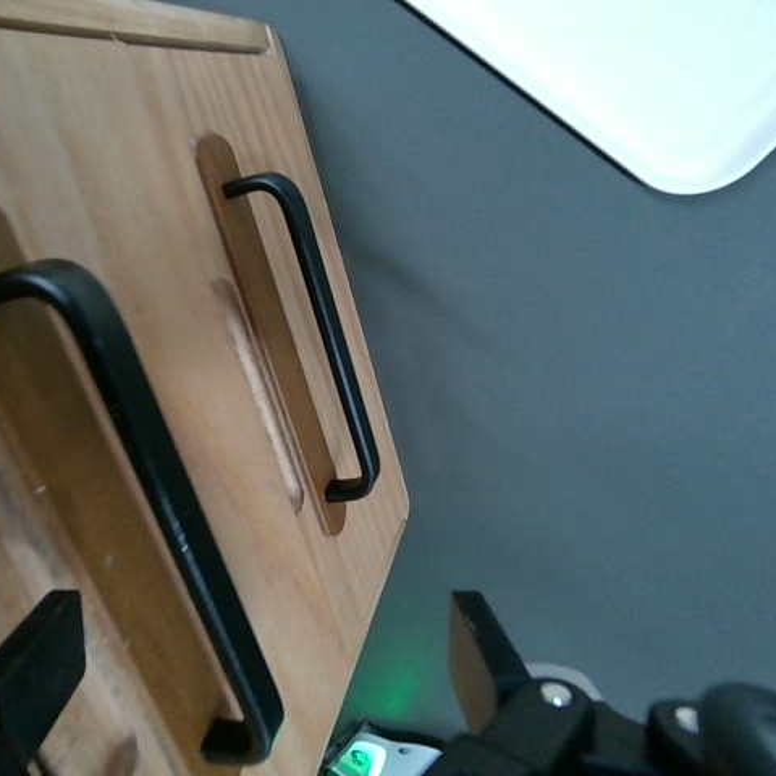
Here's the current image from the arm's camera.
the matching handle at pixel (327, 328) distance (gripper tips) (inches): 6.1
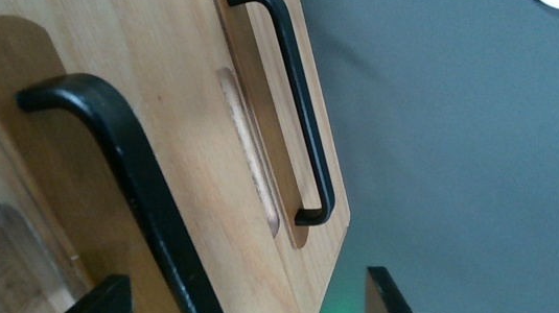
the handle at pixel (133, 178) distance (gripper tips) (inches): 2.5
